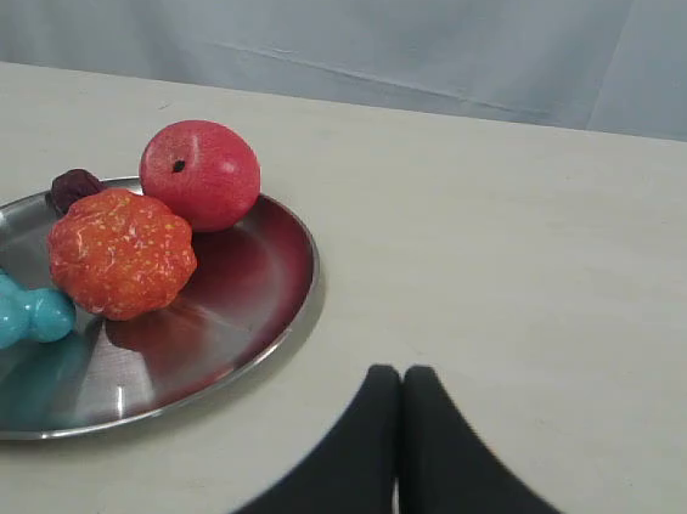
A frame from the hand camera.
The distance separating the bone at (31,315) from the fingertips is 315 mm.
The plate at (232,338) is located 275 mm from the end effector's fingertips.
